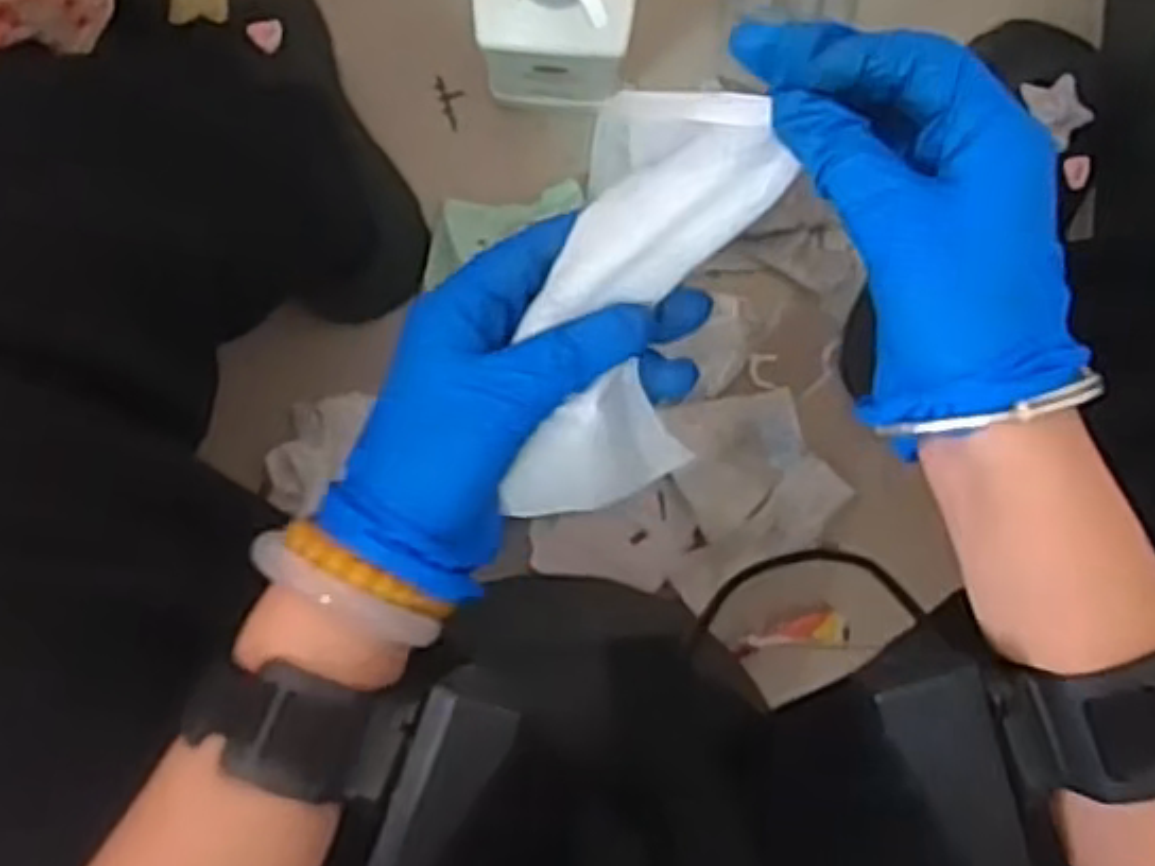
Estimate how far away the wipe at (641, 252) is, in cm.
40.8
